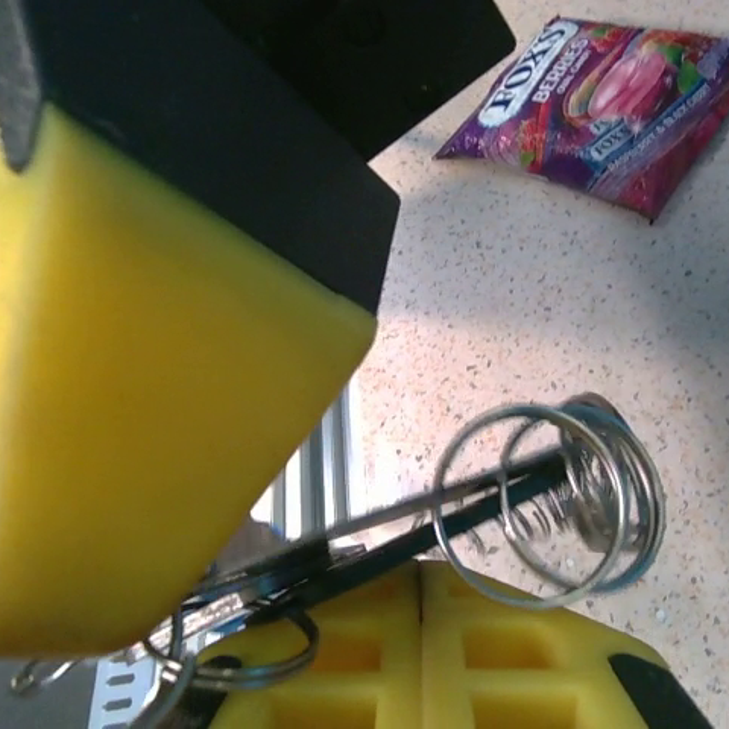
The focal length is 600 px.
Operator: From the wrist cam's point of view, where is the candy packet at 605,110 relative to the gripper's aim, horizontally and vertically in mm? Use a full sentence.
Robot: The lateral and vertical move bringing the gripper in line with the candy packet at 605,110 is 109 mm right and 56 mm up.
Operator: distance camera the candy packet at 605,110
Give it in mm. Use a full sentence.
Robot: From the lens, the candy packet at 605,110 is about 346 mm away.
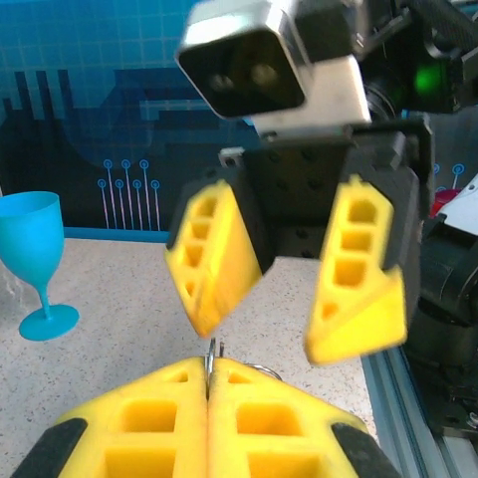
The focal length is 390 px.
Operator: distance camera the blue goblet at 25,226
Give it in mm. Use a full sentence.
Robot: From the lens, the blue goblet at 25,226 is about 408 mm away.
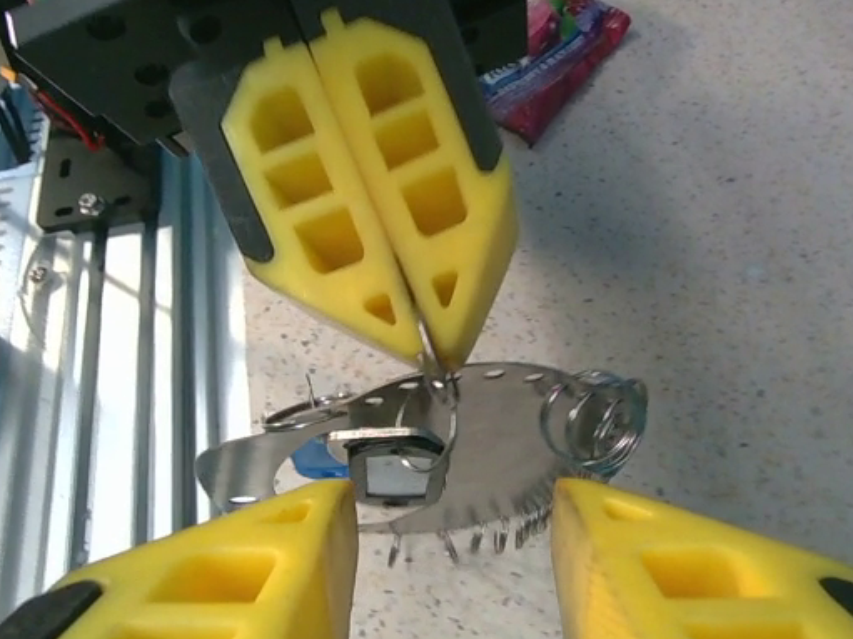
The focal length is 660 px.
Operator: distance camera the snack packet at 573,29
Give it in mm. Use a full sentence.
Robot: From the lens, the snack packet at 573,29 is about 427 mm away.
